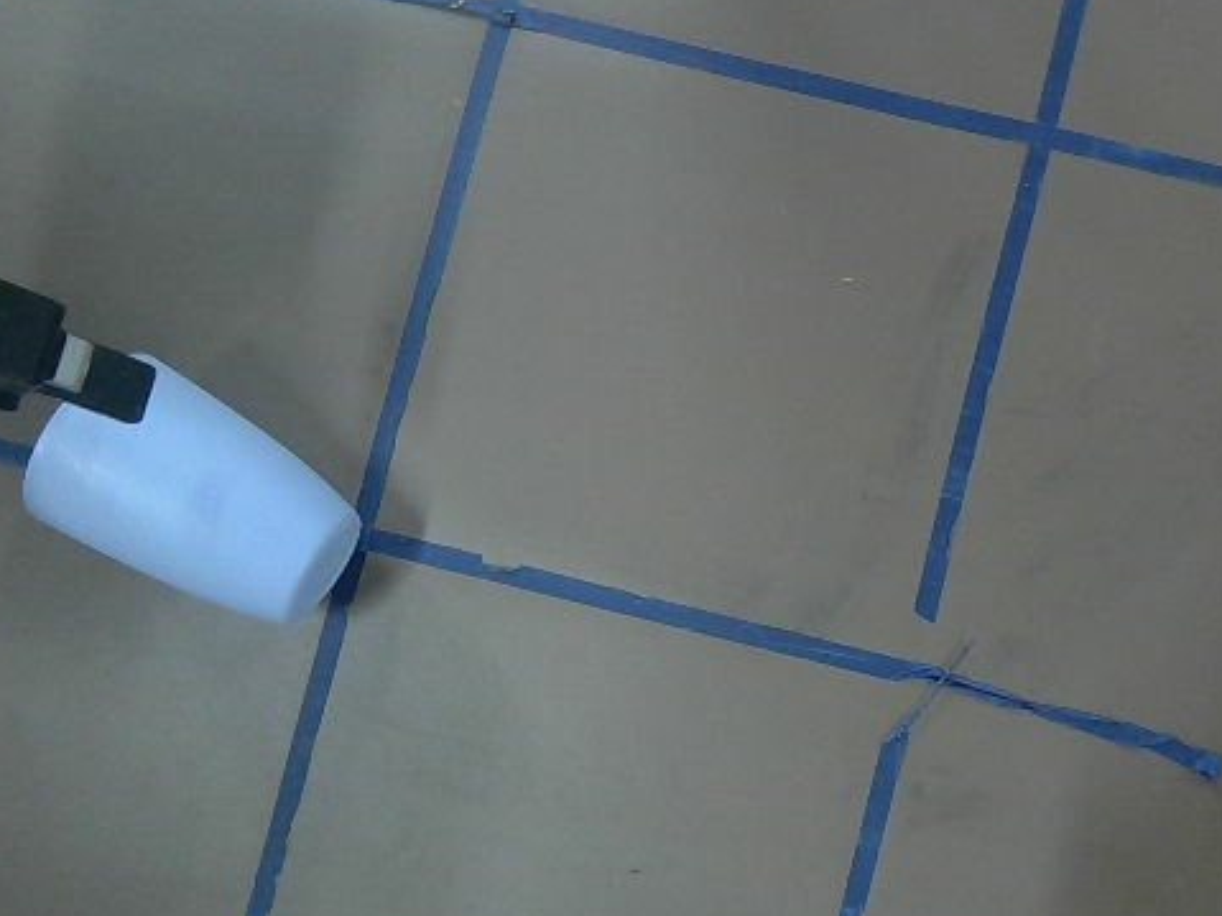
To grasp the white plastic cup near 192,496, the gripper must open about 7.2 cm.
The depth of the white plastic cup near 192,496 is 44.9 cm.
